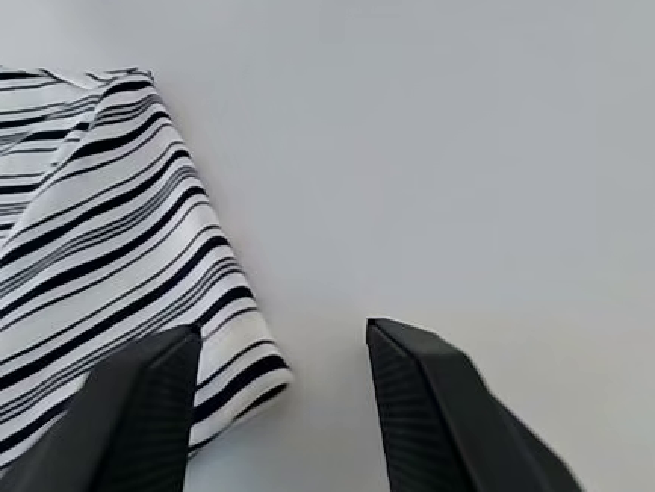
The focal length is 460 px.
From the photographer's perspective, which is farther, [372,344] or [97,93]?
[97,93]

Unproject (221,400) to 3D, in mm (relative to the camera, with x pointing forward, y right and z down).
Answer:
(102, -24, 36)

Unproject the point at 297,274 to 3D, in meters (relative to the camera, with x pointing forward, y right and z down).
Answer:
(0.122, -0.008, 0.008)

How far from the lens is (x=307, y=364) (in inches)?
4.20

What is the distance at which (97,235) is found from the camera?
0.14 meters

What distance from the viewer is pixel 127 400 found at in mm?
63

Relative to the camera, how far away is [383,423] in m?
0.09

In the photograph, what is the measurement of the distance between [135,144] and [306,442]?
114 millimetres

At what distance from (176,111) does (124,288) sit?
2.92 inches

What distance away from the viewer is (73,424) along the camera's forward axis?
60mm

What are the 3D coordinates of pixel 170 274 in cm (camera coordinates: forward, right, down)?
(12.7, -4.4, 0.8)

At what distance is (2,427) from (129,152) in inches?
3.55

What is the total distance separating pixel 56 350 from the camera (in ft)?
0.39

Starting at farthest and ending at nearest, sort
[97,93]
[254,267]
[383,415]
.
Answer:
[97,93], [254,267], [383,415]

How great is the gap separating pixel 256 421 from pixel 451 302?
0.173ft

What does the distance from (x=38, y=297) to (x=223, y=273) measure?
0.05 meters

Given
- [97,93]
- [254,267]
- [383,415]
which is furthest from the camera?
[97,93]

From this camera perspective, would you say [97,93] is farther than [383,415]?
Yes

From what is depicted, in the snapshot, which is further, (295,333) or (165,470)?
(295,333)

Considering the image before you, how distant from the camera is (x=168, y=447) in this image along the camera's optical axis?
0.246 feet

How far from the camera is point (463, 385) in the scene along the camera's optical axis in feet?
0.22

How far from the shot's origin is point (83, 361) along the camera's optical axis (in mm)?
116
